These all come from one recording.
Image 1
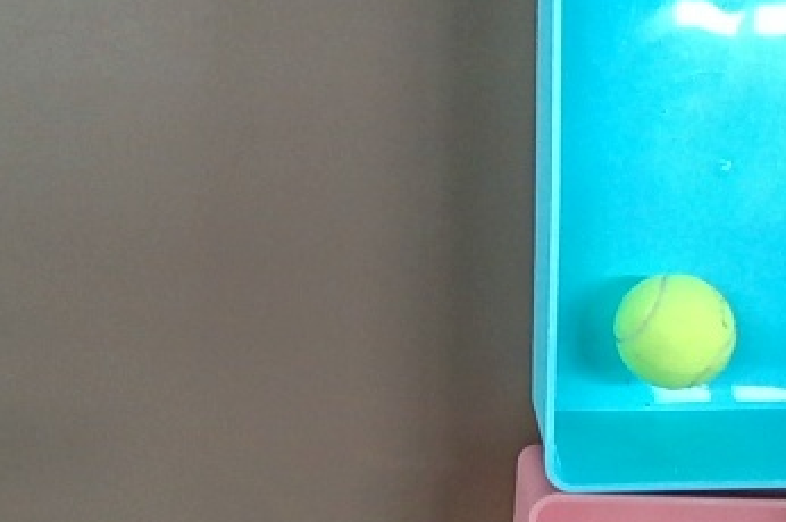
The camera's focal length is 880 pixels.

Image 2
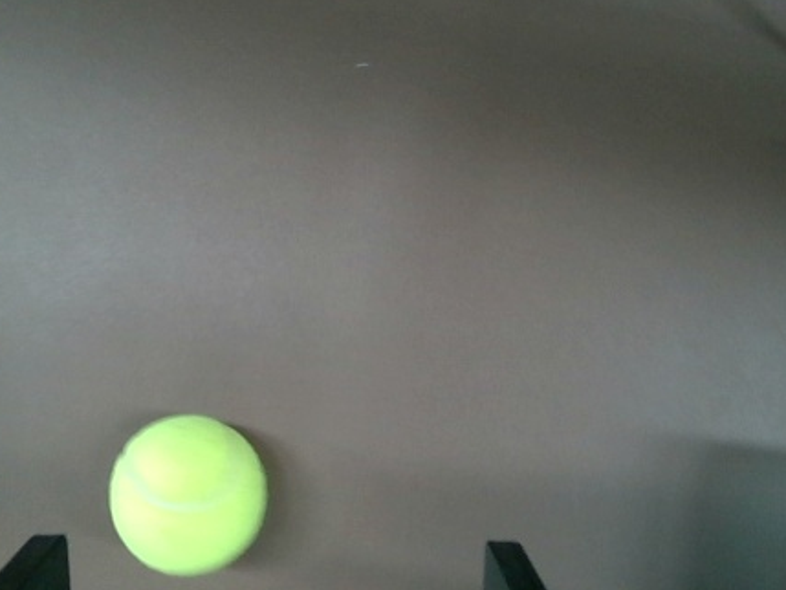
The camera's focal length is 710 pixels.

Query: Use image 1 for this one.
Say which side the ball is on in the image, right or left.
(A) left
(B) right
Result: B
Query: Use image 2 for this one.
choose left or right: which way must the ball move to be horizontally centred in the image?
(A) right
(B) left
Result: A
